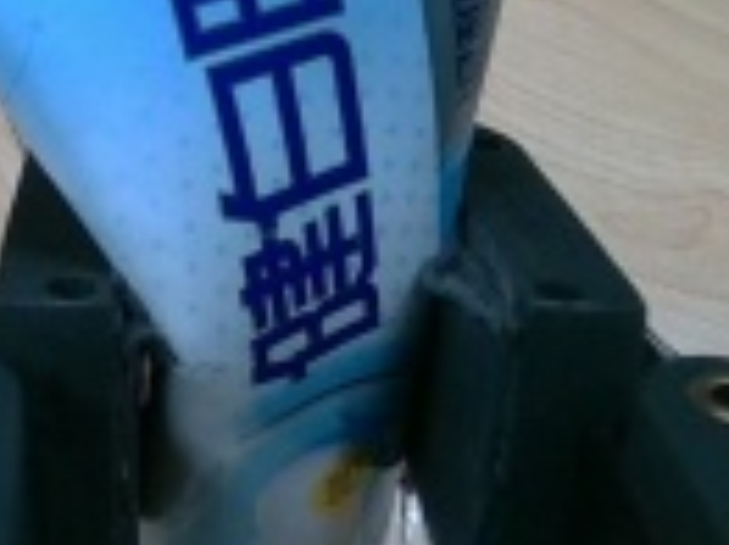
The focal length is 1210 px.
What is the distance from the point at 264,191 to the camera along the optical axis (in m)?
0.079

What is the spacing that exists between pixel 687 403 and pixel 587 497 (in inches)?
0.42

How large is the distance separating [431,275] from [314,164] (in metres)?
0.013

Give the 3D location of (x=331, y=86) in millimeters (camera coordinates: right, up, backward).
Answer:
(-2, 12, -78)

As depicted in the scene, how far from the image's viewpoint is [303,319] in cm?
8.3

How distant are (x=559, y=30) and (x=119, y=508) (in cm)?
22.3

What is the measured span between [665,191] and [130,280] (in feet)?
0.648

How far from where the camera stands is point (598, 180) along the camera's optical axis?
0.864 ft

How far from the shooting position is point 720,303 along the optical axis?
24.9 centimetres

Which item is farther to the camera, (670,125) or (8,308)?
(670,125)

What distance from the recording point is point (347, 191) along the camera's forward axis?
0.081 m

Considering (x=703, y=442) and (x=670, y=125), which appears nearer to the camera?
(x=703, y=442)

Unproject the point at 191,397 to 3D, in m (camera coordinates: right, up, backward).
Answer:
(-0.012, -0.009, -0.083)

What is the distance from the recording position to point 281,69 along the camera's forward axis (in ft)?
0.249

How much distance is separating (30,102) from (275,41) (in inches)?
0.64

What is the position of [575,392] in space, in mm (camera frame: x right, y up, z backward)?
(13, -7, -80)

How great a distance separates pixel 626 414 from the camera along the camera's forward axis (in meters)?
0.080

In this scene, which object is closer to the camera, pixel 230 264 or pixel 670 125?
pixel 230 264

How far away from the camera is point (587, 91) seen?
275 millimetres

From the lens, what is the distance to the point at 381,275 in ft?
0.277
